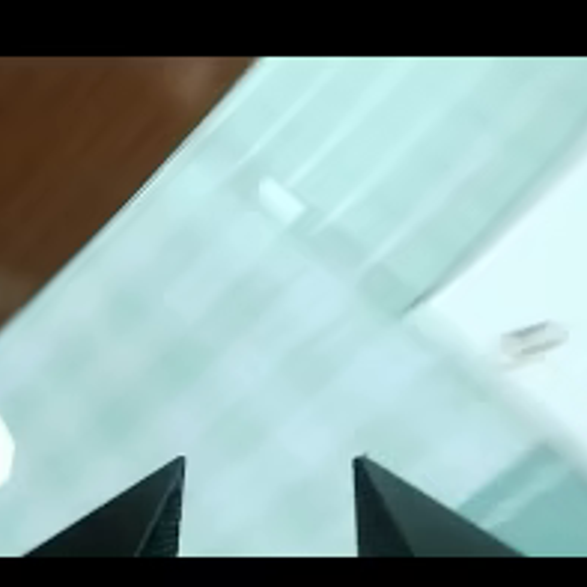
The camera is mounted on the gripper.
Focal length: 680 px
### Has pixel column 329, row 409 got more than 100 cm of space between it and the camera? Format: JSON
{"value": false}

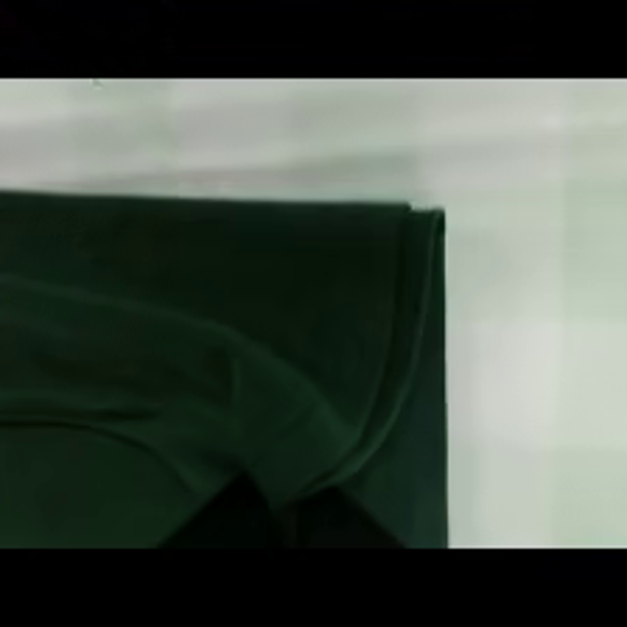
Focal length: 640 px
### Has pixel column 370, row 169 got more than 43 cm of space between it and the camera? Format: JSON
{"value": false}

